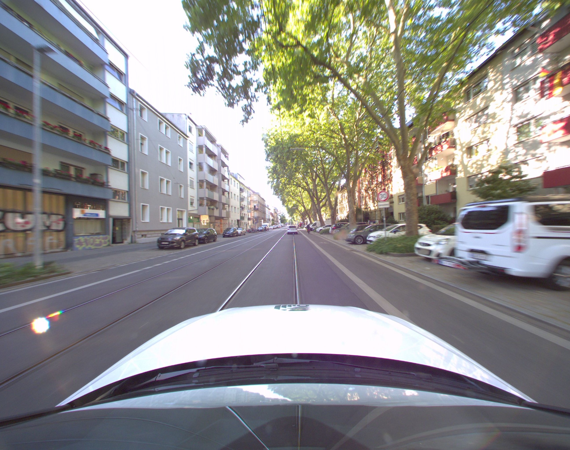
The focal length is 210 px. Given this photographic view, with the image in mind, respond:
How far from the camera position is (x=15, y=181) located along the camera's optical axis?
36.8 feet

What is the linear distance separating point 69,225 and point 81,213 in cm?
122

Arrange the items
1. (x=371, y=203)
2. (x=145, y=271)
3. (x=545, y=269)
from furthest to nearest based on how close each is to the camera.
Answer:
(x=371, y=203), (x=145, y=271), (x=545, y=269)

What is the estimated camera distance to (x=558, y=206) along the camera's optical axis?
4604mm

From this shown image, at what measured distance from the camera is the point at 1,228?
36.5 ft

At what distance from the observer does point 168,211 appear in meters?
26.1

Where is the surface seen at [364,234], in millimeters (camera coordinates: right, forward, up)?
(5648, 15967, -791)

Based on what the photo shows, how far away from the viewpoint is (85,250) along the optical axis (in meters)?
14.3

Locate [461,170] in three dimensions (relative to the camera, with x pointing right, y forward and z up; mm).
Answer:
(17213, 21319, 5295)

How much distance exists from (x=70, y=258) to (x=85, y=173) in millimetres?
9074

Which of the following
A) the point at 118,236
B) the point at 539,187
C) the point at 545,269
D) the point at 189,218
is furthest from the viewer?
the point at 189,218

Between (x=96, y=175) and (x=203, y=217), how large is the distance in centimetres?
1832

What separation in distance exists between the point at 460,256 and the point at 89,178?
70.1 feet

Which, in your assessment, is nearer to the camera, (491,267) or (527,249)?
(527,249)

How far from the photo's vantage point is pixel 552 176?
1292 centimetres

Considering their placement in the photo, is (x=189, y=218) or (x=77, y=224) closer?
(x=77, y=224)

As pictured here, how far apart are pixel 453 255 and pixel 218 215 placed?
37.5 metres

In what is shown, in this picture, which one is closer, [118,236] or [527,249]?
[527,249]

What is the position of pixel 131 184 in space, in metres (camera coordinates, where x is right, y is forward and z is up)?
(-14.65, 19.83, 3.56)

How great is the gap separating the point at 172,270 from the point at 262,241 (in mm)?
12776

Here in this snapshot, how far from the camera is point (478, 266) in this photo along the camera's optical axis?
16.5 ft

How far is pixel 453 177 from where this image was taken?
23.5 m

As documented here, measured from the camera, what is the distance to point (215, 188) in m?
39.2
